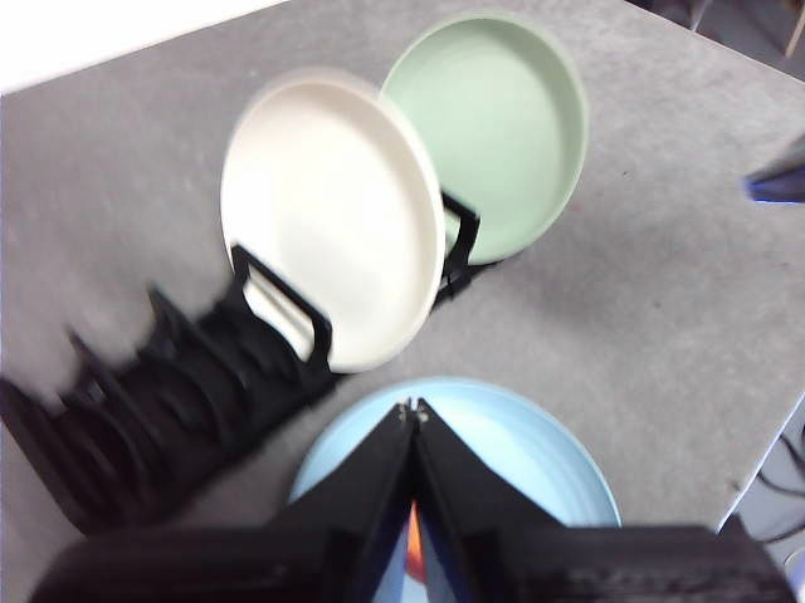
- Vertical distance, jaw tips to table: 258mm.
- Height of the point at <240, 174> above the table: 99mm.
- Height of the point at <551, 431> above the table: 20mm.
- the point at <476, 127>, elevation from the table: 97mm.
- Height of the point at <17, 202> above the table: 0mm.
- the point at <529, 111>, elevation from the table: 121mm.
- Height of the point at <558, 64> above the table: 159mm.
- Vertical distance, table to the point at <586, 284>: 0mm.
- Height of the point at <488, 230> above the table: 45mm.
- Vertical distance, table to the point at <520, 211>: 65mm.
